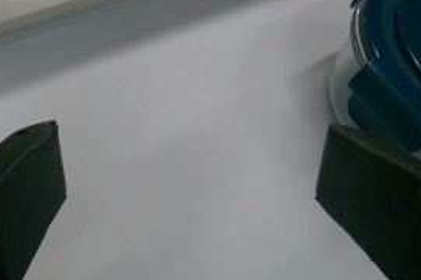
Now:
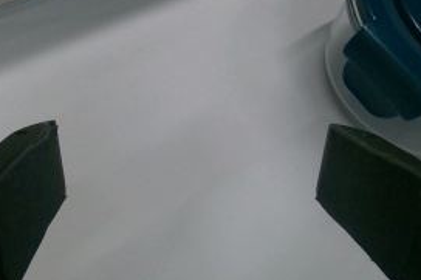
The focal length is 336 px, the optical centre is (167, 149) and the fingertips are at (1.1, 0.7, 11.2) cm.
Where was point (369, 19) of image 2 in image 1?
[373, 56]
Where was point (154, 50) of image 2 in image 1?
[164, 73]
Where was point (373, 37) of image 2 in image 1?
[377, 73]
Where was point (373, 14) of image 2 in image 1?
[377, 51]
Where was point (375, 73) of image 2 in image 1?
[378, 106]
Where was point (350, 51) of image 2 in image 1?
[355, 85]
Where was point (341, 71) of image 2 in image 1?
[346, 104]
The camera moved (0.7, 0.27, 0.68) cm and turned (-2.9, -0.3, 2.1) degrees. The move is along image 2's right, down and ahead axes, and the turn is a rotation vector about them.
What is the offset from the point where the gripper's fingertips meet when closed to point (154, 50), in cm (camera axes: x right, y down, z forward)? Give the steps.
In image 1: (164, 73)
Lens distortion: small
Without the rotation = (164, 73) rotated by (2.9, 0.3, -2.1) degrees = (163, 55)
Disparity in x = 163 − 154 = 9 px, too small to triangulate
Depth by eye ≈ 22.6 cm
Right of the camera = (x − centre x) × depth ÷ focal length = (154 − 167) × 22.6 ÷ 336 = -0.9 cm
Down from the camera = (y − centre y) × depth ÷ focal length = (50 − 149) × 22.6 ÷ 336 = -6.7 cm
Offset = (right, down, depth) − fingertips = (-0.9, -6.7, 22.6) − (1.1, 0.7, 11.2) = (-2.0, -7.4, 11.4) cm
Between the fingers? no
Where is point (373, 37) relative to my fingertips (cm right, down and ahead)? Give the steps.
In image 1: (377, 73)
Lens distortion: small
Without the rotation = (377, 73) rotated by (2.9, 0.3, -2.1) degrees = (379, 47)
Disparity in y = 47 − 37 = 10 px
Pixels from centre = 47 − 149 = -102 px
Depth = (focal length × move down − pixels from centre × move ahead) ÷ disparity = (336 × 0.27 − (-102) × 0.68) ÷ 10 = (90.72 − (-69.36)) ÷ 10 = 160.08 ÷ 10 = 16.0 cm
Right of the camera = (x − centre x) × depth ÷ focal length = (373 − 167) × 16.0 ÷ 336 = 9.8 cm
Down from the camera = (y − centre y) × depth ÷ focal length = (37 − 149) × 16.0 ÷ 336 = -5.3 cm
Offset = (right, down, depth) − fingertips = (9.8, -5.3, 16.0) − (1.1, 0.7, 11.2) = (8.7, -6.0, 4.8) cm
Between the fingers? no
